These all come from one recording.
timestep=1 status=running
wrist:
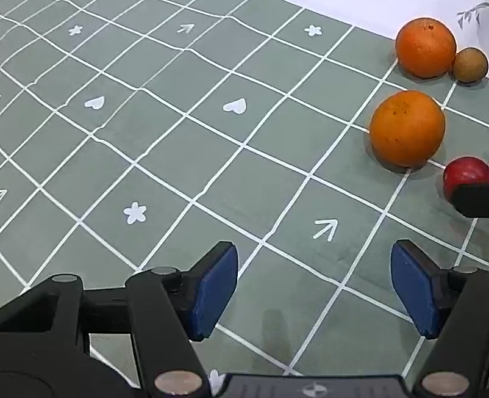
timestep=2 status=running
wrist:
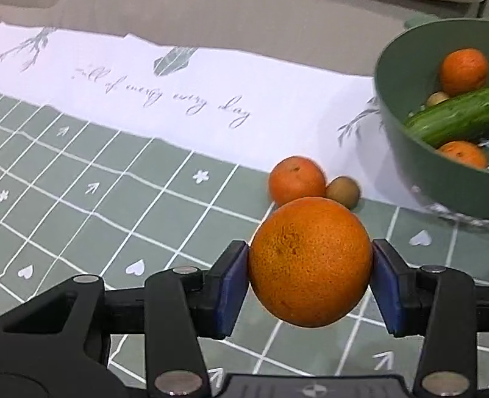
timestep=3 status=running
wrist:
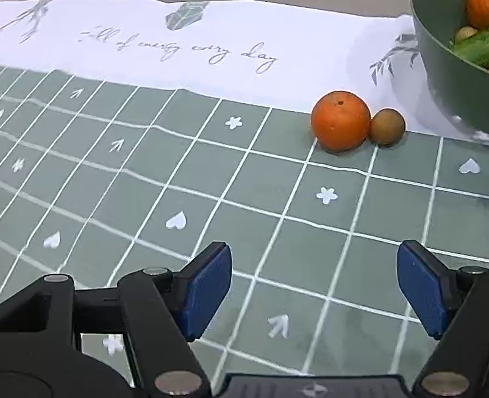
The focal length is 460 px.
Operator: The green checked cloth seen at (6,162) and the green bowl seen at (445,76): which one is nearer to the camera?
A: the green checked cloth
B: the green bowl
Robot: B
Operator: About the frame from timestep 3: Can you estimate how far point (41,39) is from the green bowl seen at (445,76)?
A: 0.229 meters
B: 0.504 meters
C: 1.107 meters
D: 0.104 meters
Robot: B
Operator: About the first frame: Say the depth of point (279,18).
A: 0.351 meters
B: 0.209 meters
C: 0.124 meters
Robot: A
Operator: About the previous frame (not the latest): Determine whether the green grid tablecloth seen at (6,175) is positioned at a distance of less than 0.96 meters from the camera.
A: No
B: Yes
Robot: B
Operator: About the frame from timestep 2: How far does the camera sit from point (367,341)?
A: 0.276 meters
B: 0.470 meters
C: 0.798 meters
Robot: A
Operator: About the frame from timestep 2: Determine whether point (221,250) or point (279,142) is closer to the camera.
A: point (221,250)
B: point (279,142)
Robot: A
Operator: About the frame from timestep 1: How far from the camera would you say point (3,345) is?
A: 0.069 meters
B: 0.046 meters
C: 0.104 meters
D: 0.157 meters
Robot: A
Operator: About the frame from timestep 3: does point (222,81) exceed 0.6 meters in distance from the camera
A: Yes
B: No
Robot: B
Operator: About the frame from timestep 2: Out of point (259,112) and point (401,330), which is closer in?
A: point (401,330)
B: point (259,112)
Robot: A
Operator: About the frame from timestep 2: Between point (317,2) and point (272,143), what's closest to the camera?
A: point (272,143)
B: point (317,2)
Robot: A
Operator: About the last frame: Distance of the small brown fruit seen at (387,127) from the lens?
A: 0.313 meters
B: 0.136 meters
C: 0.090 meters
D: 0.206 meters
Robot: A
